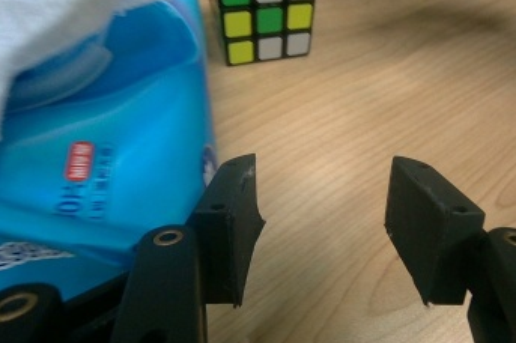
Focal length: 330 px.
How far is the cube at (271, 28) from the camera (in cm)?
20.0
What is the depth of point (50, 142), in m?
0.094
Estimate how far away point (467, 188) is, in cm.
16.9
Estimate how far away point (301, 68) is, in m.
0.213
